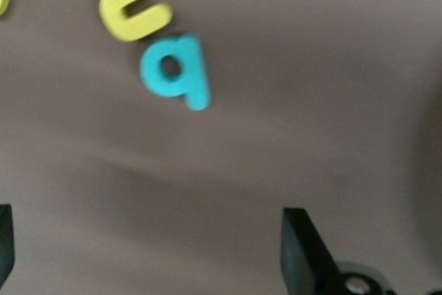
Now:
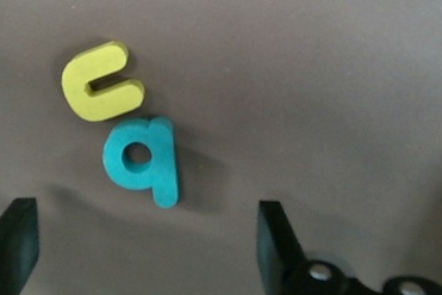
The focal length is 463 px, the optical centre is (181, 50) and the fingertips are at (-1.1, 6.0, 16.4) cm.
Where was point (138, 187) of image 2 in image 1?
[173, 94]
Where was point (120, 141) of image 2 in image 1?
[155, 56]
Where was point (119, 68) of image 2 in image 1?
out of view
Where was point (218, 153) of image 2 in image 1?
[241, 60]
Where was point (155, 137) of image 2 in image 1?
[185, 51]
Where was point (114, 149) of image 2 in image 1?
[150, 64]
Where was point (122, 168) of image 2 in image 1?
[158, 79]
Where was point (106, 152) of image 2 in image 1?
[143, 66]
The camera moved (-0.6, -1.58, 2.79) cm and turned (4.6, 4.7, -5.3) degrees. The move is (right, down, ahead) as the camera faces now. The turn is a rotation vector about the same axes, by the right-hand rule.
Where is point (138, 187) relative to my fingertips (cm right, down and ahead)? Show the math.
Match in image 1: (173, 94)
Lens distortion: small
Corrected for the turn = (173, 94) rotated by (-4.6, -4.7, 5.3) degrees = (129, 129)
Disparity in y = 129 - 187 = -58 px
Pixels from centre = 129 - 50 = 79 px
Depth = (focal length × move down - pixels from centre × move ahead) / disparity = (463 × (-1.58) - 79 × 2.79) / (-58) = (-731.54 - 220.41) / (-58) = -951.95 / (-58) = 16.4 cm
Right of the camera = (x - centre x) × depth / focal length = (138 - 181) × 16.4 / 463 = -1.5 cm
Down from the camera = (y - centre y) × depth / focal length = (187 - 50) × 16.4 / 463 = 4.9 cm
Offset = (right, down, depth) - fingertips = (-1.5, 4.9, 16.4) - (-1.1, 6.0, 16.4) = (-0.4, -1.1, 0.0) cm
Would closing now pinch that exact spot? maybe
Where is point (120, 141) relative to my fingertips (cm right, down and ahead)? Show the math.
Match in image 1: (155, 56)
Lens distortion: small
Corrected for the turn = (155, 56) rotated by (-4.6, -4.7, 5.3) degrees = (114, 89)
Disparity in y = 89 - 141 = -52 px
Pixels from centre = 89 - 50 = 39 px
Depth = (focal length × move down - pixels from centre × move ahead) / disparity = (463 × (-1.58) - 39 × 2.79) / (-52) = (-731.54 - 108.81) / (-52) = -840.35 / (-52) = 16.2 cm
Right of the camera = (x - centre x) × depth / focal length = (120 - 181) × 16.2 / 463 = -2.1 cm
Down from the camera = (y - centre y) × depth / focal length = (141 - 50) × 16.2 / 463 = 3.2 cm
Offset = (right, down, depth) - fingertips = (-2.1, 3.2, 16.2) - (-1.1, 6.0, 16.4) = (-1.0, -2.8, -0.2) cm
Would closing now pinch that exact spot? no
